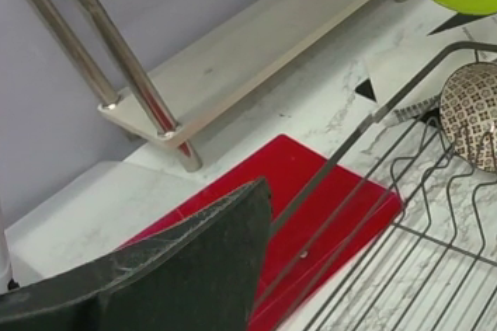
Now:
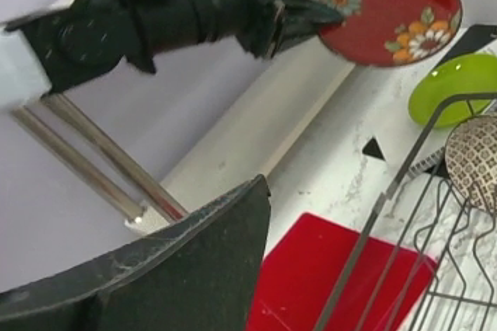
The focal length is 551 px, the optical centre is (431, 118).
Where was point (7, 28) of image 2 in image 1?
moved
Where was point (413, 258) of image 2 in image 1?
[380, 193]
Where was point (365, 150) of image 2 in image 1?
[357, 89]
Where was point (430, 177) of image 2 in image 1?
[414, 122]
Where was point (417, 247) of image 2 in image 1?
[387, 184]
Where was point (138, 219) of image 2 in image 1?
[112, 106]
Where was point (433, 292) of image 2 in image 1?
[393, 228]
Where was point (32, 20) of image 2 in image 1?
moved
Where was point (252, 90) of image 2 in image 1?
[253, 8]
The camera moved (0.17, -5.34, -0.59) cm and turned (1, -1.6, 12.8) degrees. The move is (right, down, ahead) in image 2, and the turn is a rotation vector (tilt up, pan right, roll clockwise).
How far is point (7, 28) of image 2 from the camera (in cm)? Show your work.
Same point in image 1: it moved, so can't triangulate
Depth ≈ 38.0 cm
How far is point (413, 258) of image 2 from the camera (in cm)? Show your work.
Same point in image 1: (380, 193)
Lens distortion: small
With the camera's turn undone = (380, 193) rotated by (-1, 1.6, -12.8) degrees = (414, 210)
Shift in y = 210 − 258 = -48 px
Pixels from centre = 210 − 118 = 92 px
Depth = (focal length × move down − pixels from centre × move ahead) ÷ shift = (551 × (-5.34) − 92 × (-0.59)) ÷ (-48) = (-2942.34 − (-54.28)) ÷ (-48) = -2888.06 ÷ (-48) = 60.2 cm
